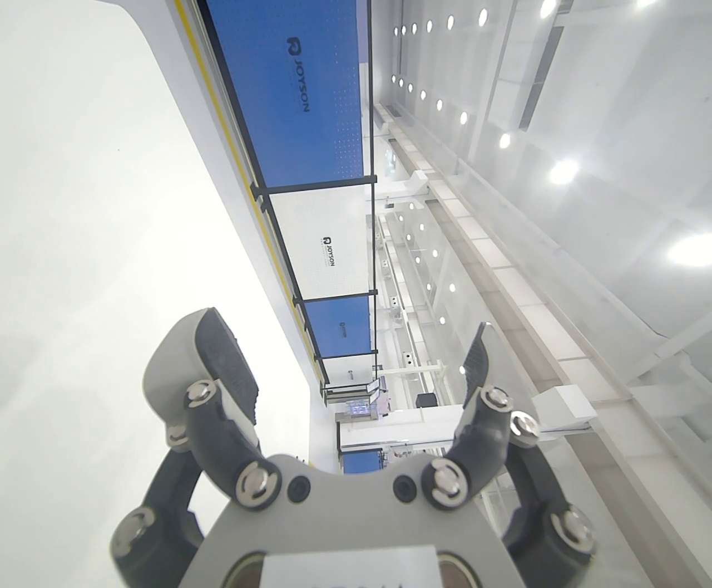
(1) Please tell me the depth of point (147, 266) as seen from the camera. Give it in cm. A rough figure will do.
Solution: 27
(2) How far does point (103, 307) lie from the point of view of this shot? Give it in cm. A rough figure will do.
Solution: 21
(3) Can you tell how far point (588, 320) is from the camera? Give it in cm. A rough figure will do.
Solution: 300
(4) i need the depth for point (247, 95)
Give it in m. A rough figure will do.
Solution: 1.76
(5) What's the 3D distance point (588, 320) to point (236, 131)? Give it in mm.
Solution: 4167
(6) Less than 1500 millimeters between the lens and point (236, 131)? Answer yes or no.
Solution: No
